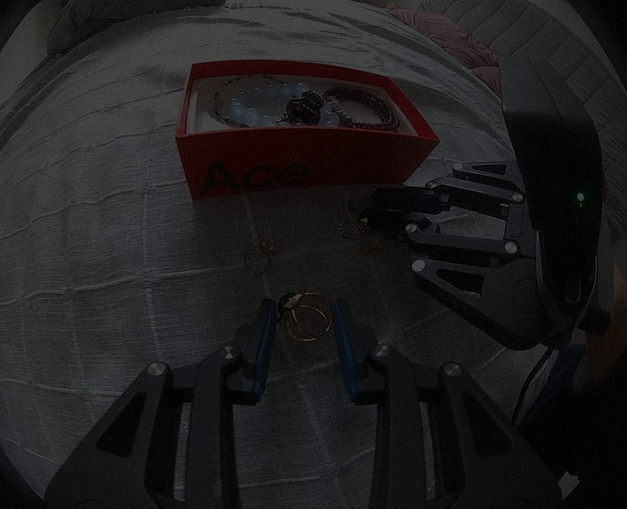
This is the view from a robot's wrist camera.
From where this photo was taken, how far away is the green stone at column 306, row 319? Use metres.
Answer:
0.135 meters
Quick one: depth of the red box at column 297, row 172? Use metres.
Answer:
0.152 meters
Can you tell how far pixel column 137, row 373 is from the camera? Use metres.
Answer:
0.100 meters
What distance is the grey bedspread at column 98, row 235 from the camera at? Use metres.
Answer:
0.125 meters
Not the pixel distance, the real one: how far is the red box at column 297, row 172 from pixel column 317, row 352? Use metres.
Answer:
0.111 meters
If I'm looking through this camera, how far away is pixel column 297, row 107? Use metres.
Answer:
0.134 meters
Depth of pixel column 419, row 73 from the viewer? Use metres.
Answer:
0.347 meters
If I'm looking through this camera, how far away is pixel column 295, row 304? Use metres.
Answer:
0.119 meters
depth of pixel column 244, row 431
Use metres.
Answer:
0.101 meters
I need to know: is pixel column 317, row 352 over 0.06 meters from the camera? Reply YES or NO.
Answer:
YES
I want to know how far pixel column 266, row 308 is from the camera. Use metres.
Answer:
0.110 meters
